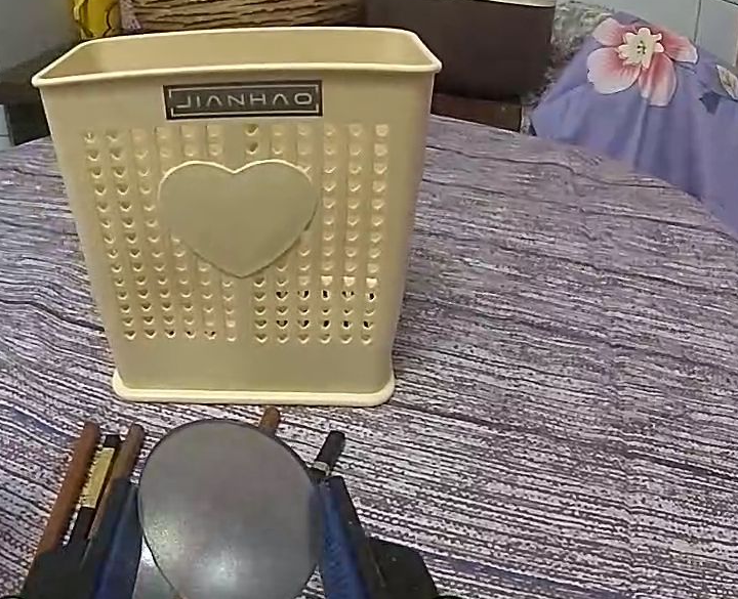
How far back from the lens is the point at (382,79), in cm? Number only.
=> 20.0
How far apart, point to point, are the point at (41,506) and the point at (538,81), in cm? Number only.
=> 71.7
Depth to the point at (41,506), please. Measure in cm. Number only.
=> 21.9
